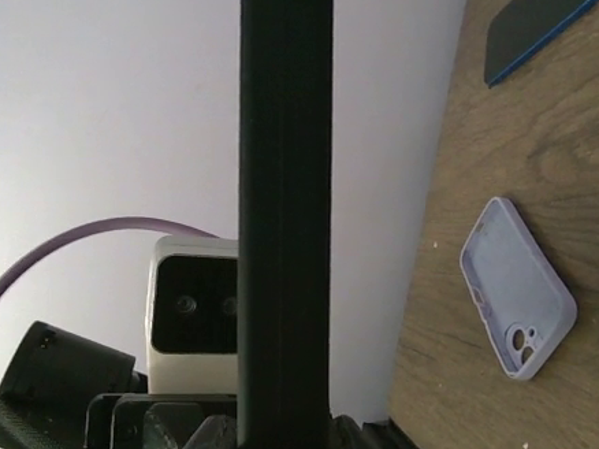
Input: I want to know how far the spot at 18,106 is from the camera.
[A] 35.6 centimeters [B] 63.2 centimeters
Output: B
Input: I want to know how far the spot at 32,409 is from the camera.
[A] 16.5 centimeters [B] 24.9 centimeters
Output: B
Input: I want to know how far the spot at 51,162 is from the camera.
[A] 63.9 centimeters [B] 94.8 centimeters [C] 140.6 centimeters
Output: A
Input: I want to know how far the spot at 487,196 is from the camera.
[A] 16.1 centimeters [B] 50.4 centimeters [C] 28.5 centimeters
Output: B
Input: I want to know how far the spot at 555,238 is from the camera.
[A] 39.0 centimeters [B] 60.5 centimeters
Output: A
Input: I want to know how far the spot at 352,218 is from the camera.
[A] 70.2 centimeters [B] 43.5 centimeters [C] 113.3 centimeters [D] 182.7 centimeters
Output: A
